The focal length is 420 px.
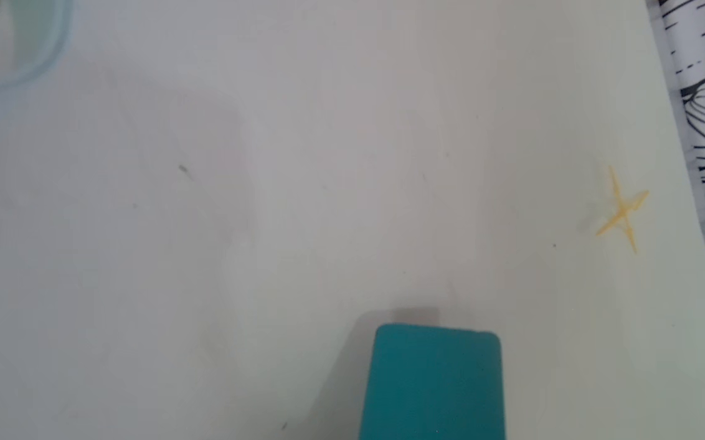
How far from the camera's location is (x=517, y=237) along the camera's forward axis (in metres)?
0.13

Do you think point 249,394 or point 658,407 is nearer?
point 249,394

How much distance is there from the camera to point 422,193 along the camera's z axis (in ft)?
0.39

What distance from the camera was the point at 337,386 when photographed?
10.8 cm

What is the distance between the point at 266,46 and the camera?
4.18 inches

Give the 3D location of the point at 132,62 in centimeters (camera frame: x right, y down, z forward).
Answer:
(-4.4, -3.0, 9.7)

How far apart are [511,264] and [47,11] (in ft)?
0.41

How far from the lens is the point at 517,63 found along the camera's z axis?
0.13 meters

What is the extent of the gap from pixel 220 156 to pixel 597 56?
139 mm

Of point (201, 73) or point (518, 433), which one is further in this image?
point (518, 433)

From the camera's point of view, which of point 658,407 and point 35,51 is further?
point 658,407

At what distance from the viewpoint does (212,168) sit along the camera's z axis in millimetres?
101

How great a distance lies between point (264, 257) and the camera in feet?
0.34

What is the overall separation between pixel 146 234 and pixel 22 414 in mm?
37

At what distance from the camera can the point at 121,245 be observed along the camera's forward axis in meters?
0.10

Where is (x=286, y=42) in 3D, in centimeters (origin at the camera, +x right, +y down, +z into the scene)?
(-1.5, -4.0, 10.8)

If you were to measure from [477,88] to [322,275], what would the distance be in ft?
0.24

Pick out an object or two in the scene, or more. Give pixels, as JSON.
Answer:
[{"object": "teal block", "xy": [431, 434]}]
